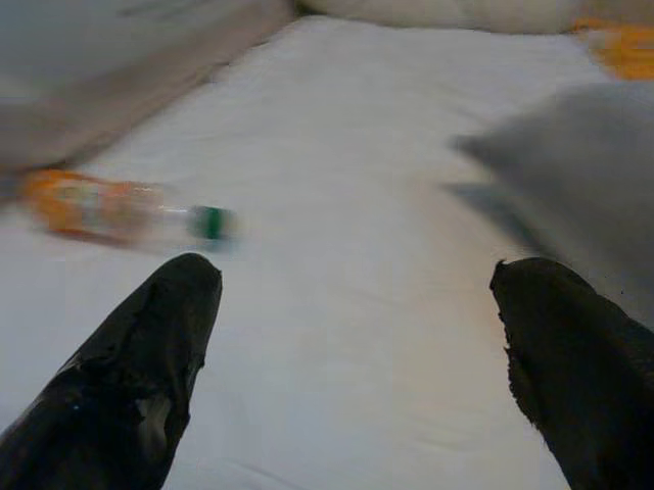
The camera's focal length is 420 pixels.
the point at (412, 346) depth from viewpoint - 316 mm.
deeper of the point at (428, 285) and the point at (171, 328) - The point at (428, 285).
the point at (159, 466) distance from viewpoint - 68 mm.
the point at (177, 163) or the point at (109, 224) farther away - The point at (177, 163).
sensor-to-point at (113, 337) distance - 65 mm.
